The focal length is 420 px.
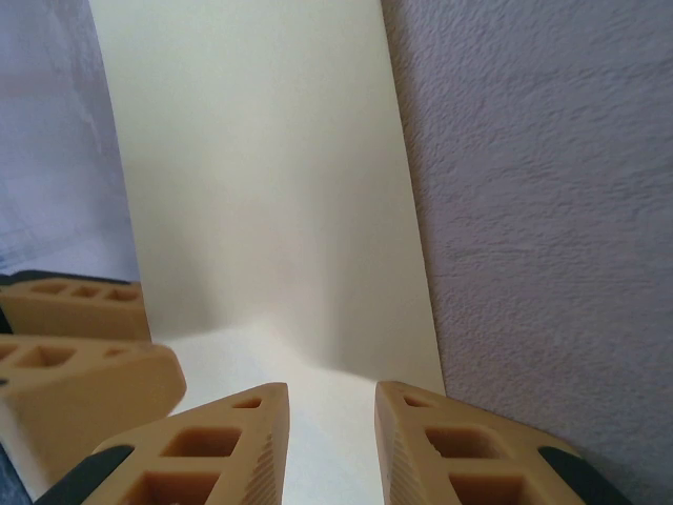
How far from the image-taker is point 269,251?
0.324 feet

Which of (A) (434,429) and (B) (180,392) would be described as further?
(B) (180,392)

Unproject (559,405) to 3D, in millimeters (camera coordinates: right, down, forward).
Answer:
(35, 24, 63)

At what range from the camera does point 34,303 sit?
12.9 cm

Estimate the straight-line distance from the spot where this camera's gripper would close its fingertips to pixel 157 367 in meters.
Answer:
0.05

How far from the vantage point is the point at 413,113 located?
2.47 inches

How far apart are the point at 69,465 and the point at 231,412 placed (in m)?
0.04

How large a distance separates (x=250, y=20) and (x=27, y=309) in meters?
0.12

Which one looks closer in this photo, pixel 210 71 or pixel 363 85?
pixel 363 85

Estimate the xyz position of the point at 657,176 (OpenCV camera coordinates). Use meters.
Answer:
(0.036, -0.008, 0.045)

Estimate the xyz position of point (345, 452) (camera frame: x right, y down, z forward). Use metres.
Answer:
(0.003, 0.054, 0.111)

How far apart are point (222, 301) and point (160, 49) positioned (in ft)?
0.22

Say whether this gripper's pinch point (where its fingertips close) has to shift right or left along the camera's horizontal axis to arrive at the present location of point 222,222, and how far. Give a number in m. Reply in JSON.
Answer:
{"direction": "left", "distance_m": 0.030}

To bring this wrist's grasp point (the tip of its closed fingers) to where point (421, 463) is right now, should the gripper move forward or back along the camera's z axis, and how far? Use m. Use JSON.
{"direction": "back", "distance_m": 0.033}

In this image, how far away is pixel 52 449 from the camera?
0.09 m

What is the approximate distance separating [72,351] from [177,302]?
0.03 meters

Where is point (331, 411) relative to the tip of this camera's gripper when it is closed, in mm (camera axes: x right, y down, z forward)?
(-1, 8, 14)

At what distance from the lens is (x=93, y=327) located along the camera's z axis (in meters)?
0.13

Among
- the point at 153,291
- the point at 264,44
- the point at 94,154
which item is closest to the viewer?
the point at 264,44

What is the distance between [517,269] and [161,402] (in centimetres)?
9.3

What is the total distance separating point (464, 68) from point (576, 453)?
59 mm

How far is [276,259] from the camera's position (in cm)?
9.8

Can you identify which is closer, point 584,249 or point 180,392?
point 584,249

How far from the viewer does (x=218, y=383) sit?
0.14 m

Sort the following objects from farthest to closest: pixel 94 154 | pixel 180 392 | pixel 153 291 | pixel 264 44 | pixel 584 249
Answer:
pixel 94 154 → pixel 153 291 → pixel 180 392 → pixel 264 44 → pixel 584 249

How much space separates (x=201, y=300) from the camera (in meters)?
0.12

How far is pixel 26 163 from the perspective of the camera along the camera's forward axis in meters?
0.26
